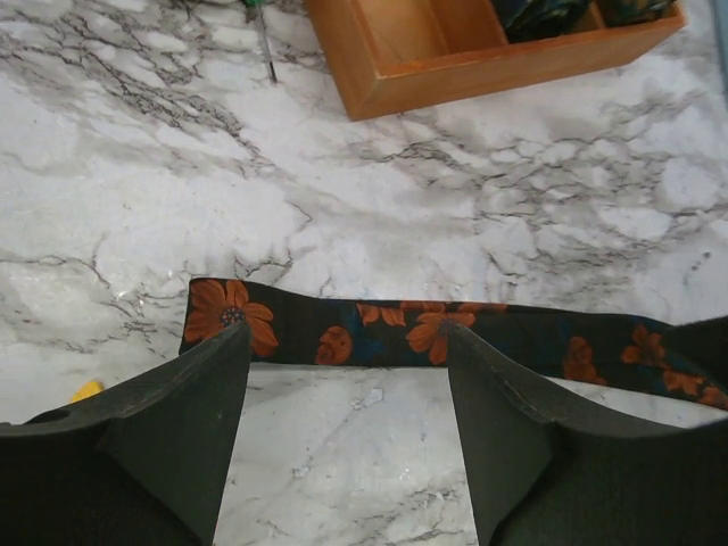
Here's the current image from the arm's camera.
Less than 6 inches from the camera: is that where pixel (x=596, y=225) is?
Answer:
No
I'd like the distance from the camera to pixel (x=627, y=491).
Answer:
About 2.0 inches.
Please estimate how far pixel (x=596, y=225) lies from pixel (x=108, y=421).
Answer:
About 13.2 inches, straight-line.
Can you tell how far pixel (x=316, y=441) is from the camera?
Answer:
Looks like 9.2 inches.
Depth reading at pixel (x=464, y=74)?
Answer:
That's 10.2 inches.
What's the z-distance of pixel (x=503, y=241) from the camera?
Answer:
Depth: 11.6 inches.
